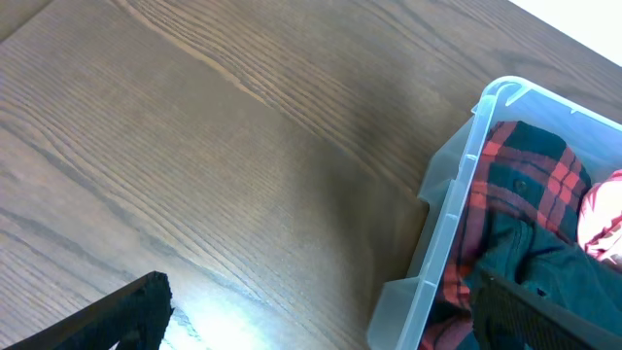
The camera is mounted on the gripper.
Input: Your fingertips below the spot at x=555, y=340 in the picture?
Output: no
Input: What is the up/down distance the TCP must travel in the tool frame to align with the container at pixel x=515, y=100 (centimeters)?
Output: 1 up
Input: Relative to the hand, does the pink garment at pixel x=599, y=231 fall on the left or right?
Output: right
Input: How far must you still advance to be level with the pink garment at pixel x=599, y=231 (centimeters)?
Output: 15
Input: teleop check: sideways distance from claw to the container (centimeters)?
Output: 18 right
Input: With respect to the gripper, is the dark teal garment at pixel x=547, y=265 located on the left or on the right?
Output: right
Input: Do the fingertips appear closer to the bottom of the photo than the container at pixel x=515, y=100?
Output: yes
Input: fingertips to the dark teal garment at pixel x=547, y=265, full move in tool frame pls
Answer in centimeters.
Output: 16 right, 8 down and 10 forward
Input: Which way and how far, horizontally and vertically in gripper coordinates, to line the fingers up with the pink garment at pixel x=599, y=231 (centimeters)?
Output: 25 right and 9 down
